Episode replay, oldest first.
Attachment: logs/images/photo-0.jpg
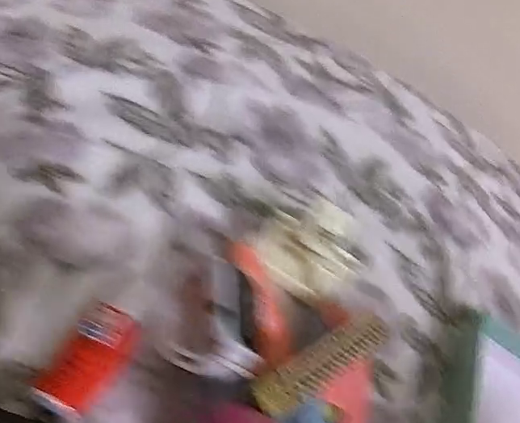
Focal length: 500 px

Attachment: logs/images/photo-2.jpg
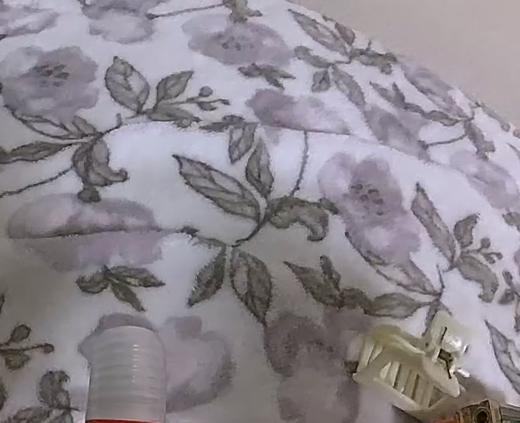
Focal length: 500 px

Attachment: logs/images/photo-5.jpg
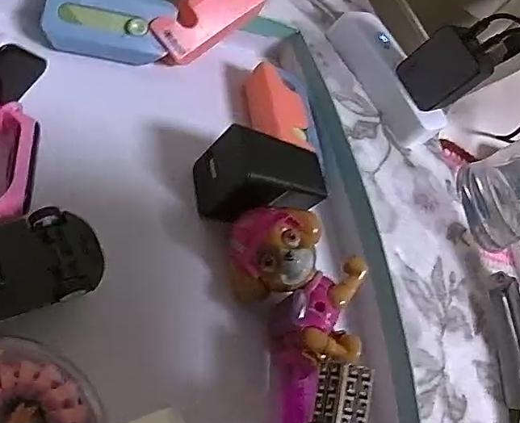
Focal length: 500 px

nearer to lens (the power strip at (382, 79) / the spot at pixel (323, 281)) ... the spot at pixel (323, 281)
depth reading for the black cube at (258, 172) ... 8.4 inches
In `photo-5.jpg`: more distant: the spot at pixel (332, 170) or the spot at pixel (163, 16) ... the spot at pixel (332, 170)
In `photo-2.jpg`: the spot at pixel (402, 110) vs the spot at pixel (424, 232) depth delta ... 2.5 inches
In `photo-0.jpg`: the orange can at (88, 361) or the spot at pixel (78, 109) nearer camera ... the orange can at (88, 361)
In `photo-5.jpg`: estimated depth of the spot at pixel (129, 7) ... 9.7 inches
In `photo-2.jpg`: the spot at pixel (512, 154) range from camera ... 15.6 inches
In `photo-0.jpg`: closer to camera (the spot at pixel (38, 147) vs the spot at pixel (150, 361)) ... the spot at pixel (150, 361)
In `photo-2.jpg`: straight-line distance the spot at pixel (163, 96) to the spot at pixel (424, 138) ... 7.5 inches
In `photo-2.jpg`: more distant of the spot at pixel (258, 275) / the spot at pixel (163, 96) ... the spot at pixel (163, 96)
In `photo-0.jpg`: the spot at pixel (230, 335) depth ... 7.8 inches
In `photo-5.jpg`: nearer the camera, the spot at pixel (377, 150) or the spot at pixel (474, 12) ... the spot at pixel (377, 150)
